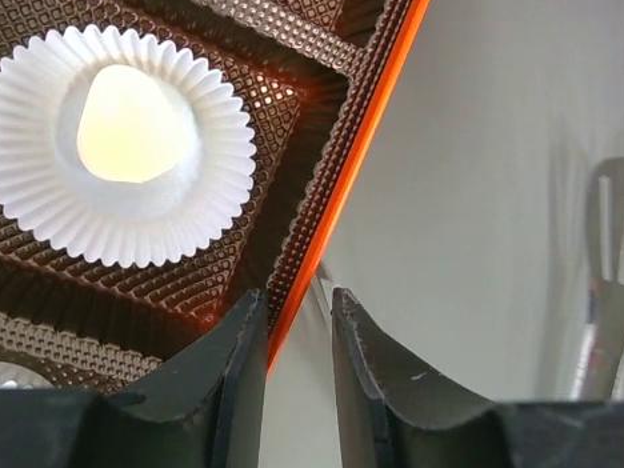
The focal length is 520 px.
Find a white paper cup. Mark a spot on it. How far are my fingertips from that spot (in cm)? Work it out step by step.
Where the fingertips would meet: at (299, 302), depth: about 14.9 cm
White paper cup: at (160, 220), depth: about 16.9 cm
Forward = object depth - fingertip depth = 16.9 - 14.9 = 2.0 cm
Right of the fingertips: about -4.5 cm
Down from the fingertips: about -2.4 cm
Total distance = sqrt(forward^2 + right^2 + down^2) = sqrt(2.0^2 + (-4.5)^2 + (-2.4)^2) = 5.5 cm
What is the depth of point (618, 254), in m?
0.23
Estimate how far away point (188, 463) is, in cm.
4.9
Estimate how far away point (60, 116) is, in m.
0.16
